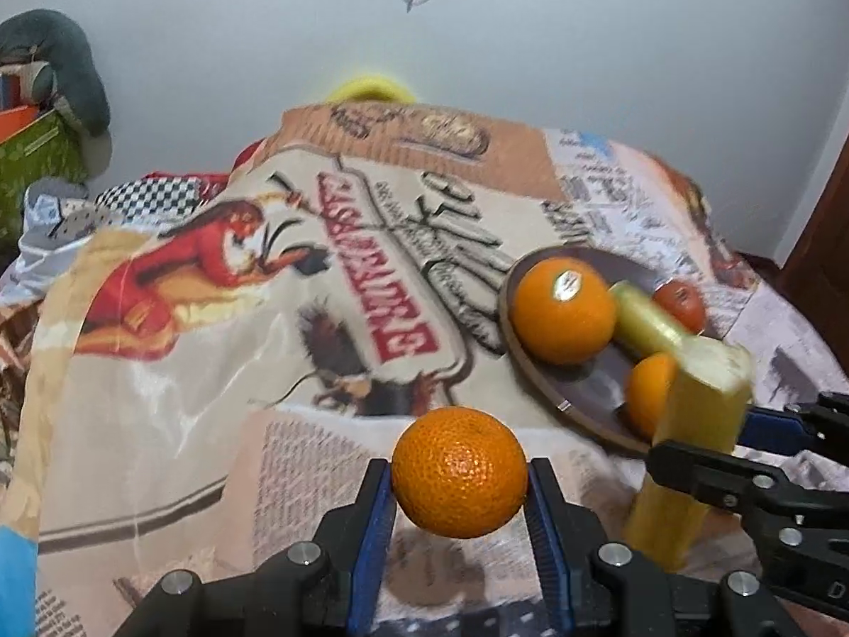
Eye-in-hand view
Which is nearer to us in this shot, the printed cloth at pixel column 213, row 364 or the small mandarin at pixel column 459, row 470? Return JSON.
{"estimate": "small mandarin"}

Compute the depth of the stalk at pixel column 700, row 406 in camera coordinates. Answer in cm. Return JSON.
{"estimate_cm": 13.3}

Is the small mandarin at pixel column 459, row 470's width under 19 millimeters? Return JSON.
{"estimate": false}

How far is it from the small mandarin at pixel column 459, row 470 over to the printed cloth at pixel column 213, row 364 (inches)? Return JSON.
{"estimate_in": 7.2}

